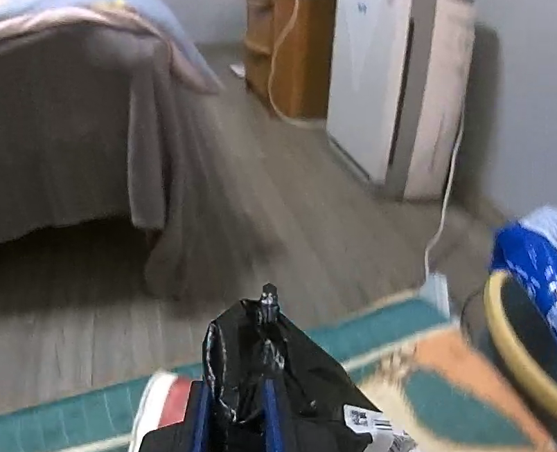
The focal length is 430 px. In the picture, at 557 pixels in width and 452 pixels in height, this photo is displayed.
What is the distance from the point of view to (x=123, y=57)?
580 millimetres

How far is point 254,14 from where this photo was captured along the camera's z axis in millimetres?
1665

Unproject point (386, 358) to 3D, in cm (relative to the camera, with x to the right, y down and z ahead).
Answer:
(9.8, 11.5, 35.8)

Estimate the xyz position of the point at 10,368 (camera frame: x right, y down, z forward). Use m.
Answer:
(-0.441, 0.224, 0.573)

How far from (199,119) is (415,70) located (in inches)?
35.78

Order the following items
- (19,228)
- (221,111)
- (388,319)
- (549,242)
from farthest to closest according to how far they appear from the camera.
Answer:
(221,111)
(19,228)
(388,319)
(549,242)

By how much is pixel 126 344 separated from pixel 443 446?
0.53 meters

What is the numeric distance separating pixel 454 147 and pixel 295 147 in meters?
0.52

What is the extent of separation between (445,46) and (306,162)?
1.825 ft

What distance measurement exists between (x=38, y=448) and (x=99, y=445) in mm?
50

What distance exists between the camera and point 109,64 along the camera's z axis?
578 millimetres

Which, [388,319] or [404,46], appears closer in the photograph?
[388,319]

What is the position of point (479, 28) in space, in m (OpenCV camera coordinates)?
(0.548, -0.554, 0.983)

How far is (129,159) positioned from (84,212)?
137mm

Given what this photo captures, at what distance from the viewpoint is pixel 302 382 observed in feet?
0.39

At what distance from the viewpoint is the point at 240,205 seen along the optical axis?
3.446ft

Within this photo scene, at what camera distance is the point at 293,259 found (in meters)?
0.88

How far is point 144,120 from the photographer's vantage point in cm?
61.4

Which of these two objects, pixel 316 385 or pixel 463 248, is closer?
pixel 316 385

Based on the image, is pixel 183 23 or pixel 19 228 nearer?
pixel 19 228

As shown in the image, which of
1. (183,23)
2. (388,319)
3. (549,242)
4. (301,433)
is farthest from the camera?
(183,23)

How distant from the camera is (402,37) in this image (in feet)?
2.98

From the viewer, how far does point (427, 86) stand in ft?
3.23
